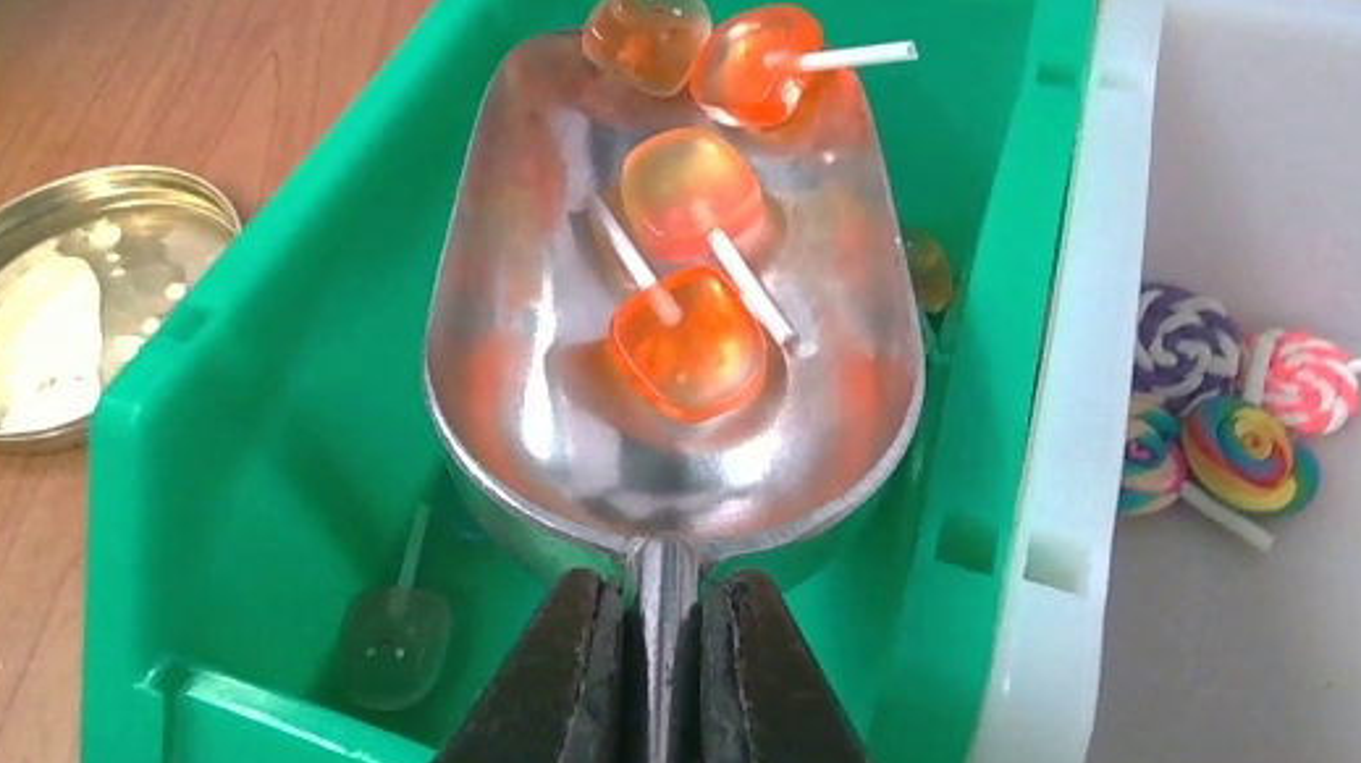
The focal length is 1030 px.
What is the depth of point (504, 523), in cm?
10.4
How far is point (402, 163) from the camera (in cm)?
18.3
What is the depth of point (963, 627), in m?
0.11
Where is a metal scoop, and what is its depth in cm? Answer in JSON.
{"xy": [578, 473], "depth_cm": 10.8}
